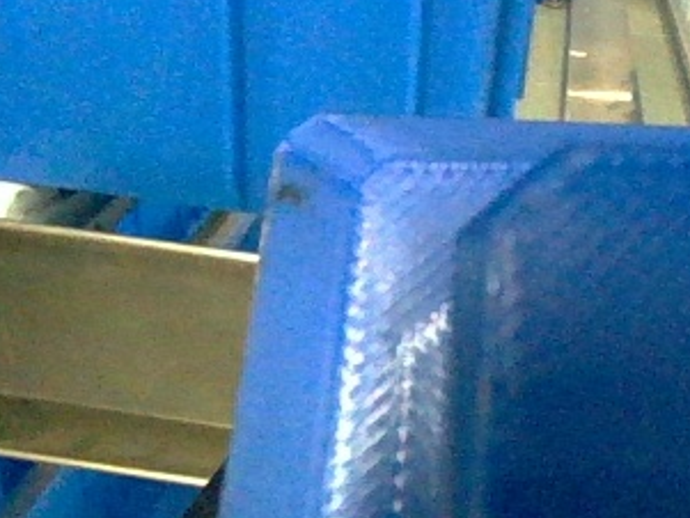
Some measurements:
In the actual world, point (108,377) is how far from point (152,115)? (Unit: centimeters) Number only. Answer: 9.3
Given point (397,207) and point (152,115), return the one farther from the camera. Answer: point (152,115)
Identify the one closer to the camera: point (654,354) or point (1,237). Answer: point (654,354)
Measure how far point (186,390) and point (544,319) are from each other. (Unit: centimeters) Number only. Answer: 27.3
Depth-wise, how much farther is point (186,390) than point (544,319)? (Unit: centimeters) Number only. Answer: 26.3
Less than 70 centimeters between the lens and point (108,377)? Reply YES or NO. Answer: YES
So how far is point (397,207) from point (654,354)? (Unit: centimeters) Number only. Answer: 2.1
